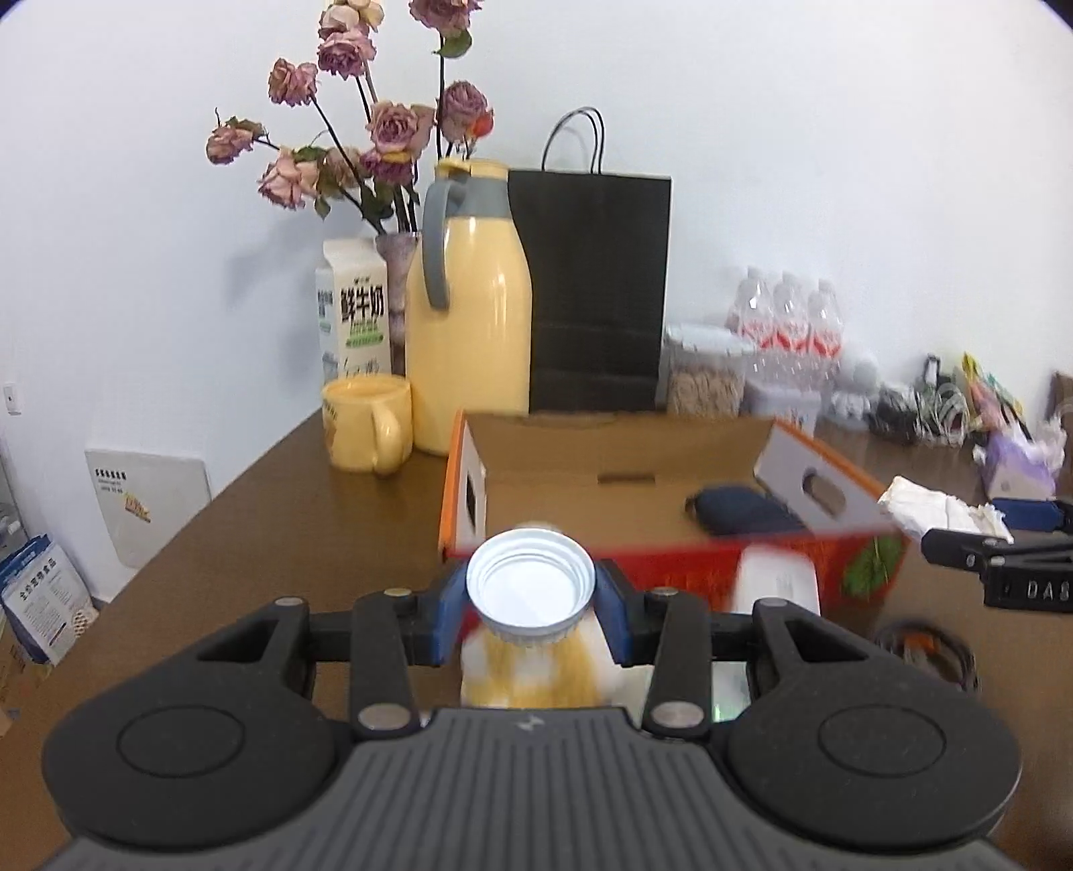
The yellow mug at x=367, y=413 measures 9.0 centimetres across.
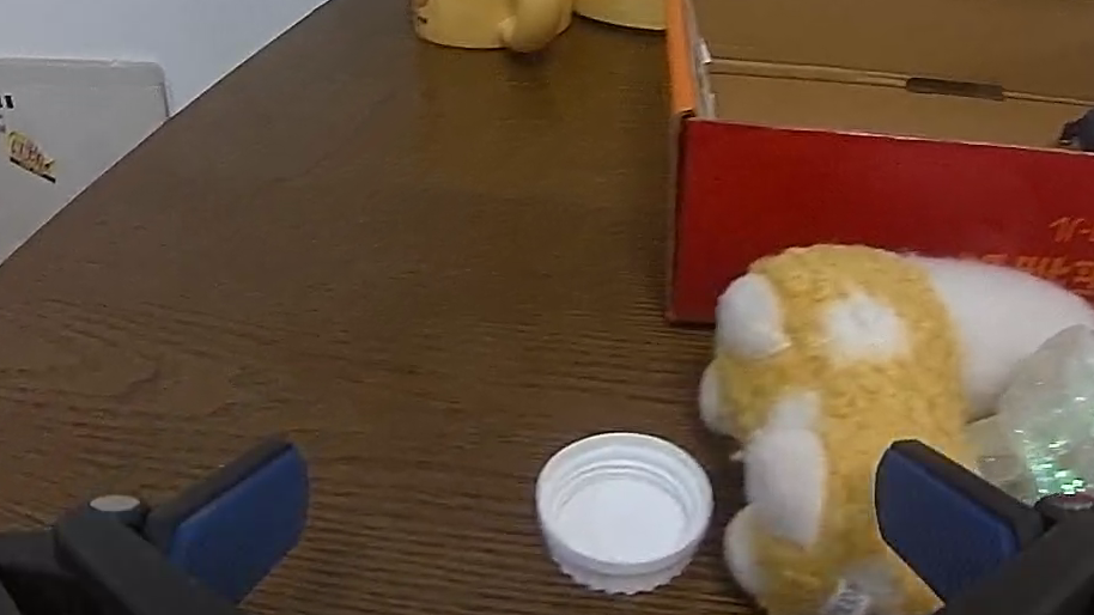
The white bottle cap at x=623, y=506 measures 4.0 centimetres across.
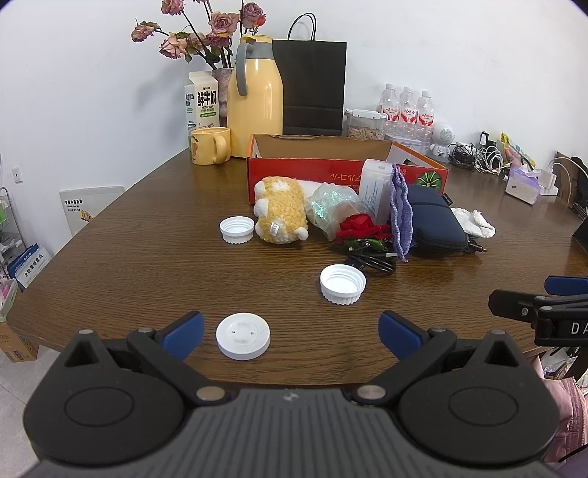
The yellow plush toy at x=278, y=208 measures 5.4 centimetres across.
